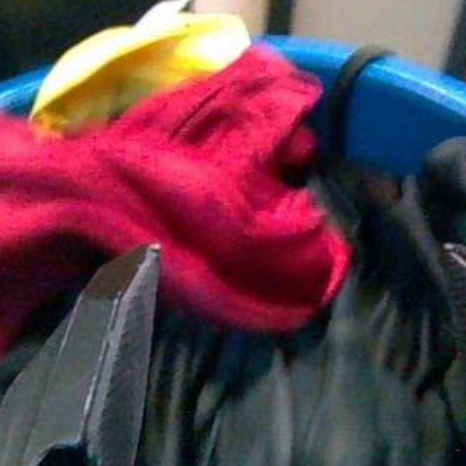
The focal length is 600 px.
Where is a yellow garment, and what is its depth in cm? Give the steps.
Pixel: (120, 65)
Edge pixels: (34, 105), (235, 17)
Size in the image = √((235 − 34)² + (105 − 17)²) = 219 px
Real size ≈ 9.7 cm
Depth = focal length × real size ÷ size in the image = 600 × 9.7 ÷ 219 = 26.6 cm
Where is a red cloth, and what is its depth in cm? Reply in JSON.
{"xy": [3, 214], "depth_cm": 17.2}
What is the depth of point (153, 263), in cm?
10.6
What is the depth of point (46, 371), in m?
0.076
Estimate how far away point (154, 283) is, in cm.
10.8
